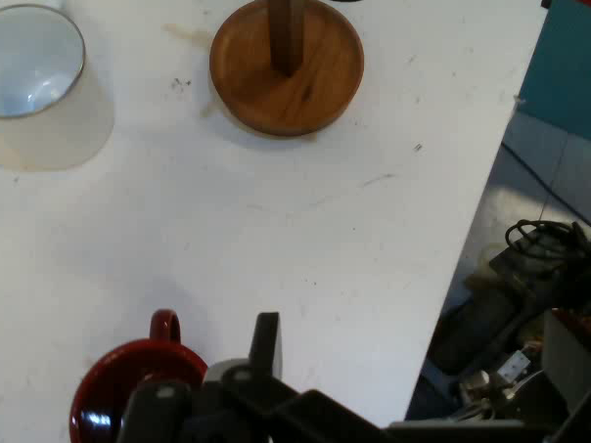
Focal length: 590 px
From where this photo was taken, how far away is the surface at 289,68? Reply in plain English.
Somewhere near 55.6 cm.

hey which is further back, the surface at 389,418 or the surface at 162,130
Reply in plain English.
The surface at 162,130 sits farther back.

How far off is the surface at 481,42 from the surface at 389,418? Reply in plain English.
Estimated: 37.8 cm.

How much distance separates the camera from the surface at 297,190? Reply in plain English.
It's roughly 54.3 cm from the lens.

If I drew a straight line from the surface at 424,189 to the surface at 12,53, how long would it be? Reply in plain English.
Around 37.9 cm.

Looking at this photo, what's the depth of the surface at 481,42? Reply in plain English.
Its depth is about 60.0 cm.

Depth estimate for the surface at 424,189, please. Reply in plain English.
It's roughly 54.2 cm from the lens.

What's the range from the camera to the surface at 12,53? Reply in plain English.
The camera is 51.6 cm from the surface at 12,53.

